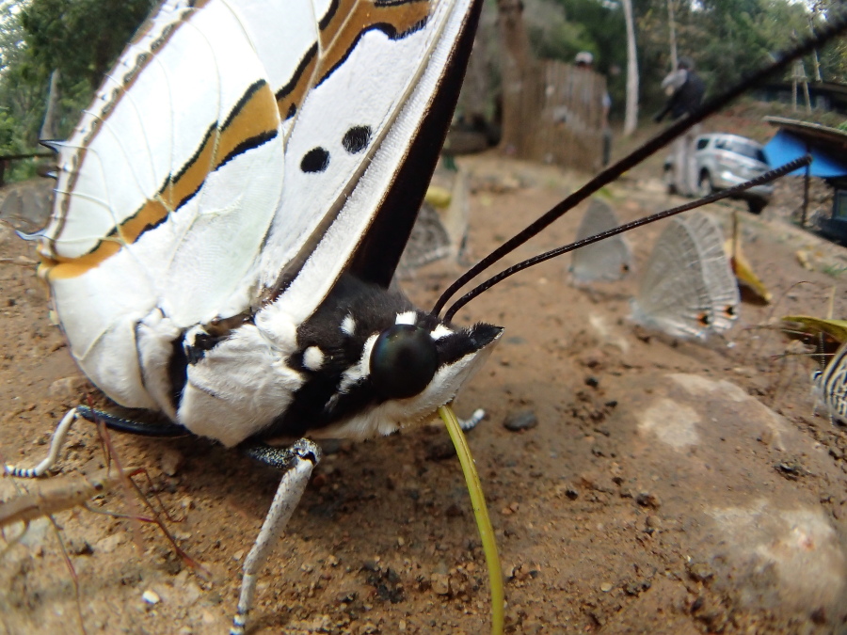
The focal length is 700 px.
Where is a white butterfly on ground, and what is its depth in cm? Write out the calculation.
Pixel: (688, 281)
Opposite edges: (681, 337), (695, 213)
Size in pixels = sqrt((695 - 681)^2 + (337 - 213)^2) = 125 px
Physical size ≈ 1.7 cm
Depth = focal length * physical size / size in pixels = 700 * 1.7 / 125 = 9.5 cm
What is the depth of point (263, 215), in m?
0.063
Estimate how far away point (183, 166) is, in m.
0.064
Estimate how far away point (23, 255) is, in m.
0.072
